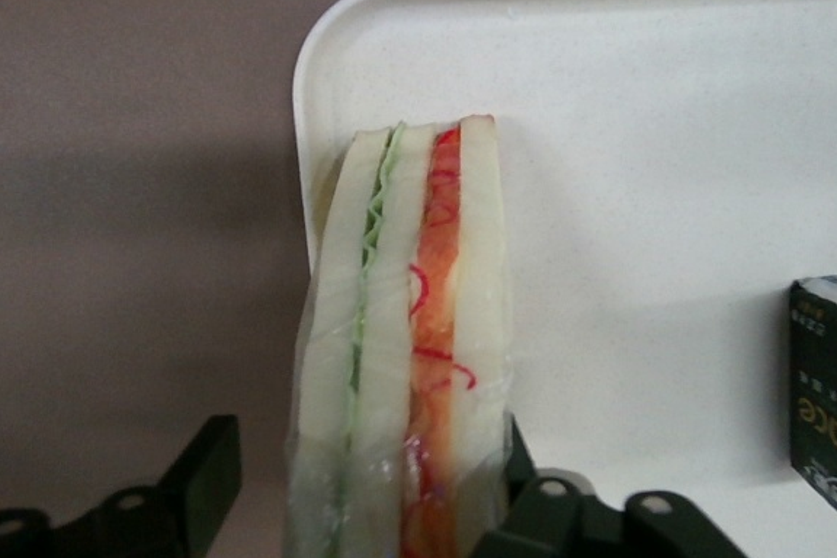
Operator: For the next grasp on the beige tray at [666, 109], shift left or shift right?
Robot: right
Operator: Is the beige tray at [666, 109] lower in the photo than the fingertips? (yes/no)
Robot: no
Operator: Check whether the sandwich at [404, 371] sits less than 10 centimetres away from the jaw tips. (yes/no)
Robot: yes
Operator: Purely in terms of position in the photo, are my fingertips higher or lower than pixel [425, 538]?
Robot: higher
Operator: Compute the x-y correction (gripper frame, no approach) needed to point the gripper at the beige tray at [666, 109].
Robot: right: 9.1 centimetres; up: 9.3 centimetres
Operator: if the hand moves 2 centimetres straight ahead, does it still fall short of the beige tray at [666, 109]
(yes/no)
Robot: yes
